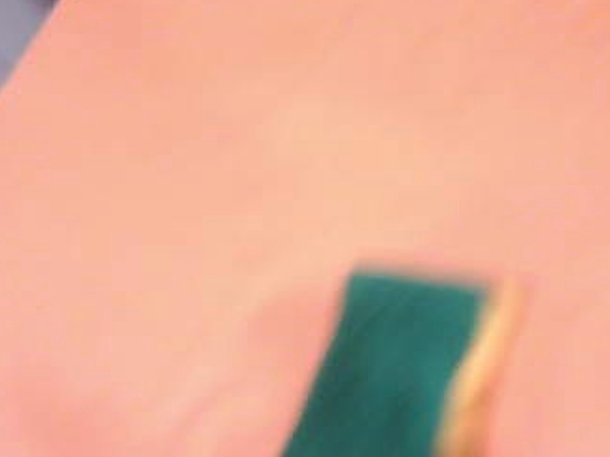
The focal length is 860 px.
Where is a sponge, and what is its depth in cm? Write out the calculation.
Pixel: (391, 403)
Opposite edges: (315, 371), (477, 428)
Apparent span = sqrt((477 - 315)**2 + (428 - 371)**2) = 172 px
Real span ~ 6.9 cm
Depth = focal length * real span / apparent span = 860 * 6.9 / 172 = 34.5 cm
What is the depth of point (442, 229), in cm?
39.9
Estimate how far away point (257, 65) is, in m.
0.522
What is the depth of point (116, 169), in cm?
53.0
